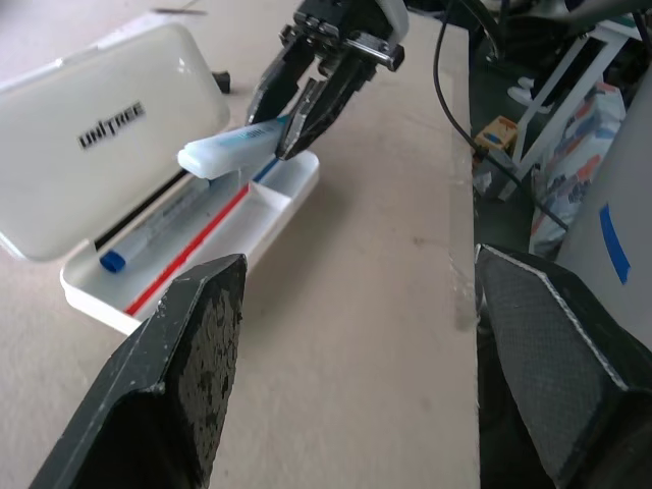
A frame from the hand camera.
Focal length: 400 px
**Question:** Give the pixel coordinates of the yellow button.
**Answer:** I don't see any yellow button in this image.

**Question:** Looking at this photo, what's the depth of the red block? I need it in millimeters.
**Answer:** I can't answer that: there isn't a red block in the photo.

